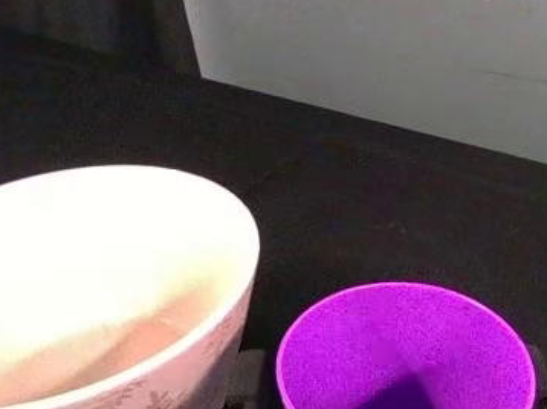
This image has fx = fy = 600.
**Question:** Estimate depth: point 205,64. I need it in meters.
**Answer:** It's about 0.995 m away.

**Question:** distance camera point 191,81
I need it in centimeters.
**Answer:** Around 57.0 cm.

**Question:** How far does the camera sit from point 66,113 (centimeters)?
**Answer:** Roughly 52.8 cm.

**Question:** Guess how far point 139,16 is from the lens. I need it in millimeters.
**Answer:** Looks like 860 mm.

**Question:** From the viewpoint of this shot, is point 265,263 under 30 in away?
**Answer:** Yes.

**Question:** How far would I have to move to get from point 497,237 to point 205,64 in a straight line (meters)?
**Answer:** About 0.749 m, straight-line.

